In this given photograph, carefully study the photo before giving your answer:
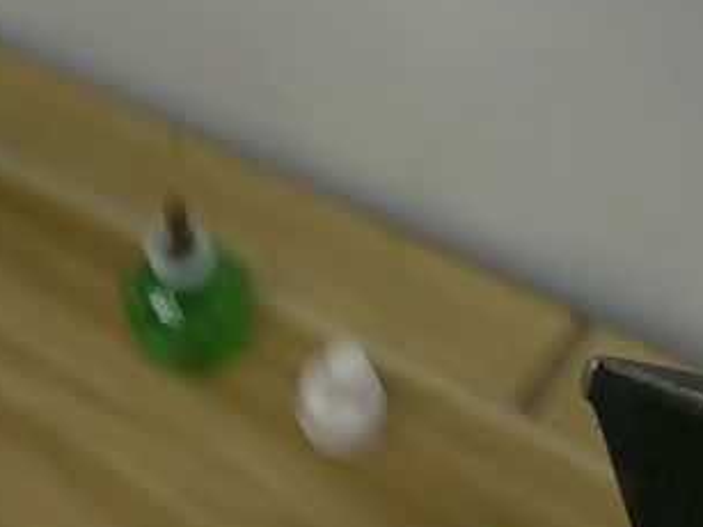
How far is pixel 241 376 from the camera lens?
31.2 centimetres

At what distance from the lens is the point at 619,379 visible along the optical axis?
101mm

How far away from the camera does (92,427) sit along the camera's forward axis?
11.62 inches

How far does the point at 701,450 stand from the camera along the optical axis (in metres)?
0.09

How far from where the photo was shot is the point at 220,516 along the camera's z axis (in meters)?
0.28

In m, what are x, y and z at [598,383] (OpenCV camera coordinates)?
(0.027, 0.014, 0.105)

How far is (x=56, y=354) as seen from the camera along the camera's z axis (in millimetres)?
311

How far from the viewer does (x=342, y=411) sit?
0.964 feet

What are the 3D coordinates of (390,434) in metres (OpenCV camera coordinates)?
(0.013, 0.058, 0.307)

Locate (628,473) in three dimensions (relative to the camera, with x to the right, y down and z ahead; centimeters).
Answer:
(2.9, 2.3, 10.1)

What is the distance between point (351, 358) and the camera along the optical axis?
0.30 m

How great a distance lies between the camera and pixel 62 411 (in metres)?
0.30
